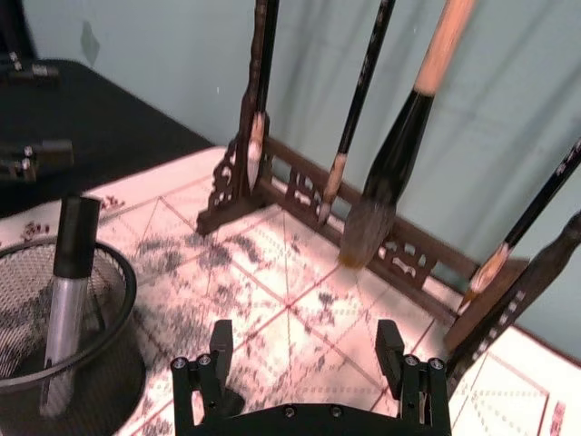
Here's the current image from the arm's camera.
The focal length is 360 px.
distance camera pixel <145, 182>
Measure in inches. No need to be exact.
about 16 in

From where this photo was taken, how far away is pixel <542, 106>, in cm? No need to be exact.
about 27 cm

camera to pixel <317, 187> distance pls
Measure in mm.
about 300 mm

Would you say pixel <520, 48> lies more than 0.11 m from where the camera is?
yes

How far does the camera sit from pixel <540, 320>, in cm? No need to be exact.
about 32 cm

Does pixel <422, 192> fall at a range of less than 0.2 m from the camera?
no

